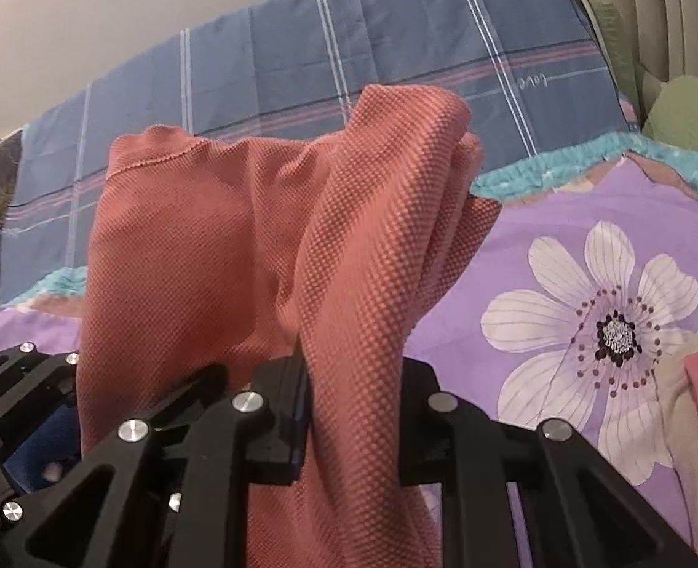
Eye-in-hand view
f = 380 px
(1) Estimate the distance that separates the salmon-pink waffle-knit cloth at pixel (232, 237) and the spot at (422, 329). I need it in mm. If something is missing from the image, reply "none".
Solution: 209 mm
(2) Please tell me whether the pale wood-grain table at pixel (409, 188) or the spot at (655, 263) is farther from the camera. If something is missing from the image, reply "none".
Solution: none
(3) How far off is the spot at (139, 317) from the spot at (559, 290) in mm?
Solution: 327 mm
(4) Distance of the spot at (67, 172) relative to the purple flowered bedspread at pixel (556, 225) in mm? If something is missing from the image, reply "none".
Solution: 952 mm
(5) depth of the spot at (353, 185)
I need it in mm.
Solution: 110 mm
